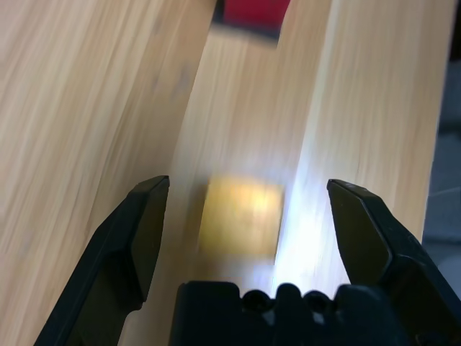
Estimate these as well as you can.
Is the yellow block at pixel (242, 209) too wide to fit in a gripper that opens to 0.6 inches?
Yes.
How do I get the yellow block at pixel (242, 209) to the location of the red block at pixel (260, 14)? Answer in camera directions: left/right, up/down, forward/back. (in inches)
0.6 inches right, 4.9 inches up, 2.0 inches forward.
